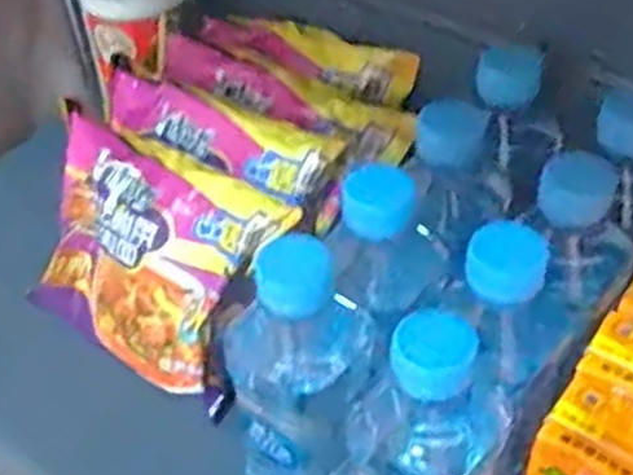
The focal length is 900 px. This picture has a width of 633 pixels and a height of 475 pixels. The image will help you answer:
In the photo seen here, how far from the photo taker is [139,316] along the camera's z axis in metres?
0.522

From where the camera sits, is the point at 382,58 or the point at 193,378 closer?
the point at 193,378

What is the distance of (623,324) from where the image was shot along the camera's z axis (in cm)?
42.8

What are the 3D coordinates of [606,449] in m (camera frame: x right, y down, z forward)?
(0.120, 0.088, 0.375)

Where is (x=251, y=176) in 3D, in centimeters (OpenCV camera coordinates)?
(-3.8, -3.5, 51.9)

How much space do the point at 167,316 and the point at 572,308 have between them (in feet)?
0.740

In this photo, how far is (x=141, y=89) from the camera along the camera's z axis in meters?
0.569

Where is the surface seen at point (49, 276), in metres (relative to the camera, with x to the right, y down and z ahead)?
(-0.170, 0.025, 0.562)

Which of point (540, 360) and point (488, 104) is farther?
point (488, 104)

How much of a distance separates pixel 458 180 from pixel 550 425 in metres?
0.139

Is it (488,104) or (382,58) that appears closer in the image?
(488,104)

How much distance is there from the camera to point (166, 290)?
51.4 cm

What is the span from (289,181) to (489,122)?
11.5 cm

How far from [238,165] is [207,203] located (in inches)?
1.73

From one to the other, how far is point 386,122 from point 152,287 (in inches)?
6.86

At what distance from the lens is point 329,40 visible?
1.934 ft

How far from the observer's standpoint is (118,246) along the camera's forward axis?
52.0 centimetres

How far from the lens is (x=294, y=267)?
383 millimetres

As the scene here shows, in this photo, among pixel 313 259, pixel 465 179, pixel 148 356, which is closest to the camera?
pixel 313 259

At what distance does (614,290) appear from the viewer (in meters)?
0.435

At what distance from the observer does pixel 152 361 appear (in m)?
0.521

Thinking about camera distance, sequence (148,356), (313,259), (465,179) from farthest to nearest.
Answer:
1. (148,356)
2. (465,179)
3. (313,259)

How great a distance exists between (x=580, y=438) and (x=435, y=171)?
153 millimetres
